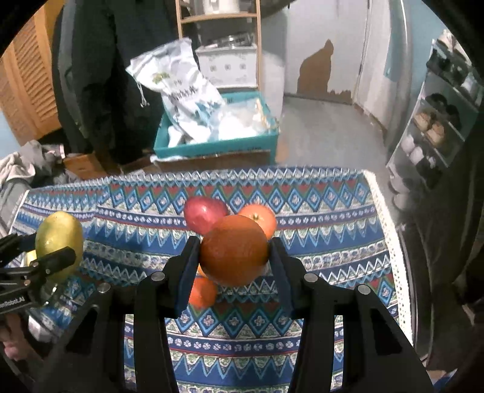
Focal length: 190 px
* **gripper opening for the orange at [234, 250]:** 4.2 centimetres
* **farther from camera (the cloth at [241, 344] vs the teal box at [268, 141]):** The teal box
* **Euclidean distance the orange at [234, 250] to the teal box at [268, 141]:** 43.4 centimetres
